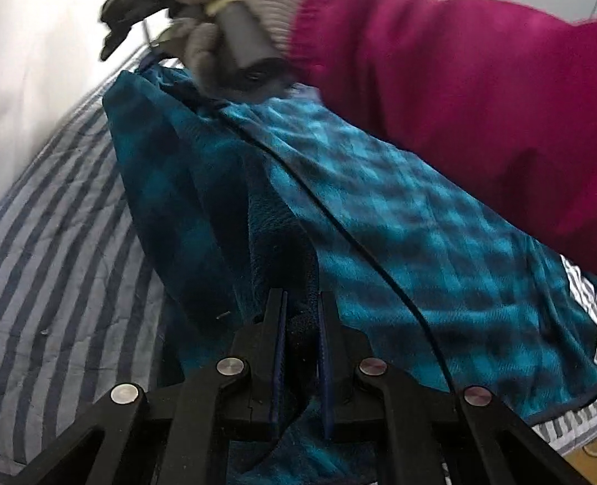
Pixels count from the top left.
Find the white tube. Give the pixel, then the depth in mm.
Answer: white tube not found
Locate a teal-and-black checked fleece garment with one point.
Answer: column 409, row 224
